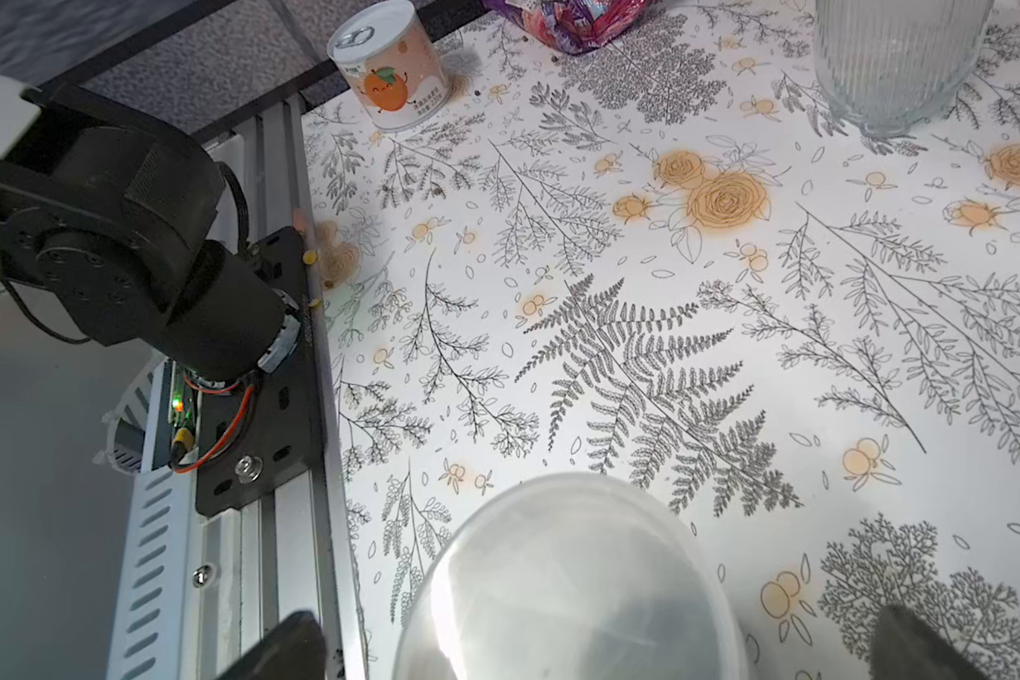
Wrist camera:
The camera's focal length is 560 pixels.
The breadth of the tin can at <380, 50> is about 2.7 inches.
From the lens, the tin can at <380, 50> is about 16.2 inches away.
